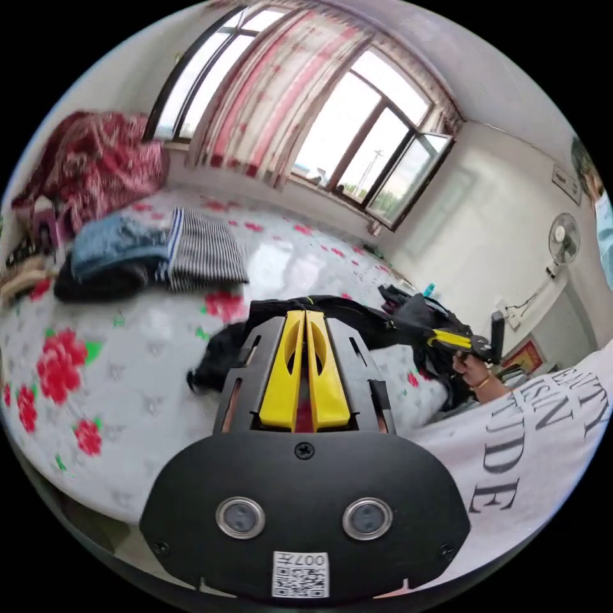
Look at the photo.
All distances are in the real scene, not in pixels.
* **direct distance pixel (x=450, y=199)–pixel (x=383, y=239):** 3.6 ft
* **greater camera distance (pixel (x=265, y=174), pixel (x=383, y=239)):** Pixel (x=383, y=239)
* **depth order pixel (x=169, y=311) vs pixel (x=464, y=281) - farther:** Pixel (x=464, y=281)
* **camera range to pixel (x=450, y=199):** 4.8 ft
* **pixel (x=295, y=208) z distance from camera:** 5.6 ft
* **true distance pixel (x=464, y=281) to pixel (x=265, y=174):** 7.4 ft
